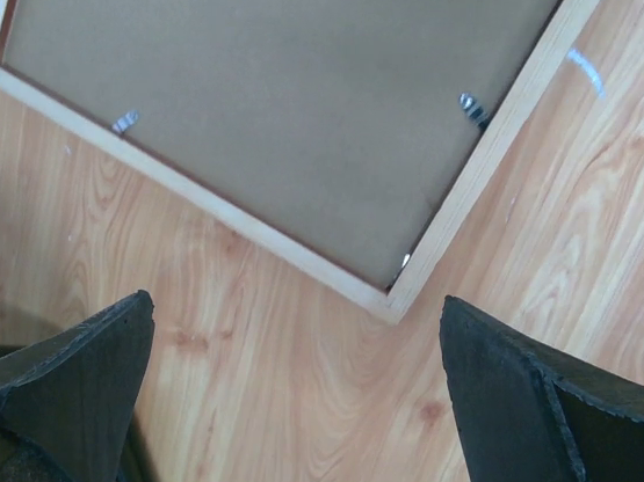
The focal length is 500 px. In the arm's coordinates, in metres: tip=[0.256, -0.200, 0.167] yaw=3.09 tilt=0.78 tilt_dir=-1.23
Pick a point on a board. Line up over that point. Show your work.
Board: at (297, 101)
Going straight down, the gripper lands at: (390, 230)
Gap right in the image ≈ -0.056 m
Gap up in the image ≈ 0.074 m
Image right, in the arm's axes = (cos(yaw), sin(yaw)) = (cos(3.09), sin(3.09)) = (-0.999, 0.052)
Image up, in the arm's axes = (-sin(yaw), cos(yaw)) = (-0.052, -0.999)
Move = gap right × image right + gap up × image up = -0.056 × (-0.999, 0.052) + 0.074 × (-0.052, -0.999) = (0.052, -0.077) m
Goal = tip + move = (0.256, -0.200) + (0.052, -0.077) = (0.308, -0.277) m
Length of the move = √(0.052² + (-0.077)²) = 0.093 m
Already lined up (within 0.02 m)? 0.093 ≥ 0.02, so no
